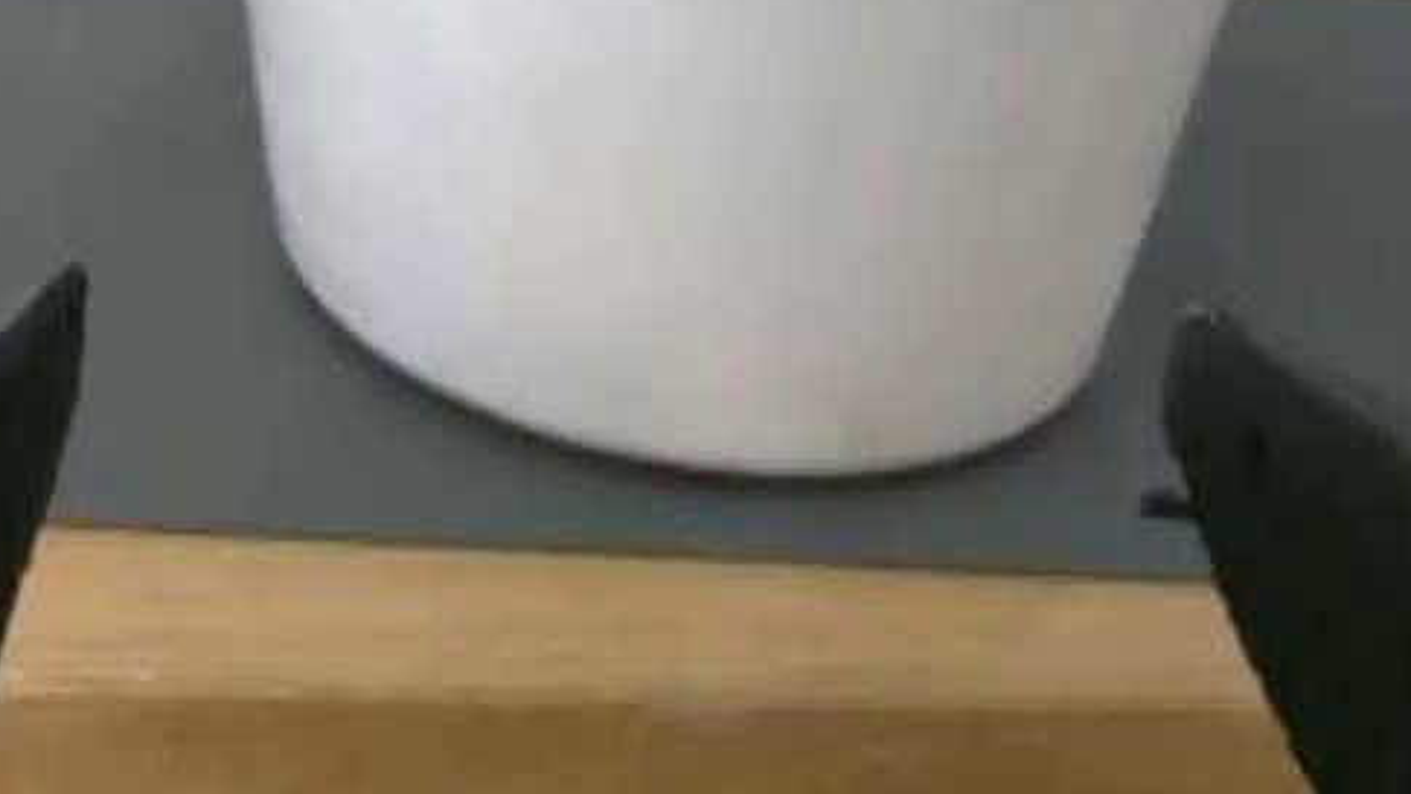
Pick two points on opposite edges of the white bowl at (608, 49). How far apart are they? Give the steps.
Actual size ≈ 17.6 cm
Endpoints: (249, 11), (1186, 110)
Size in pixels = √((1186 - 249)² + (110 - 11)²) = 942 px
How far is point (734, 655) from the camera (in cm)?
23.9
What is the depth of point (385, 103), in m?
0.25
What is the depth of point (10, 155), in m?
0.36
